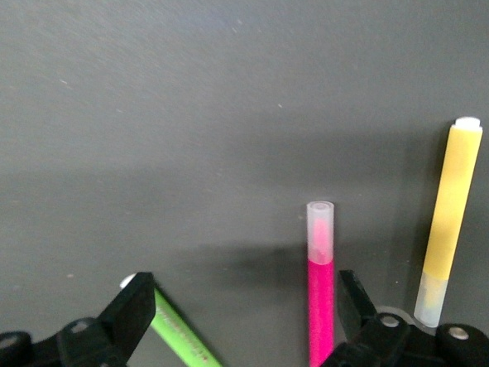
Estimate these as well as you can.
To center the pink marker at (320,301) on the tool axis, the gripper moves 4.4 cm right and 2.3 cm down.
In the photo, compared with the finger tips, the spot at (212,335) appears lower.
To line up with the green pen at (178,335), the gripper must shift left.
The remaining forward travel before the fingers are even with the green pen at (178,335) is 3.9 cm.
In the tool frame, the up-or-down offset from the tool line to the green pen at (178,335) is 4.8 cm down.
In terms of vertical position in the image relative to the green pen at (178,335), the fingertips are further up.
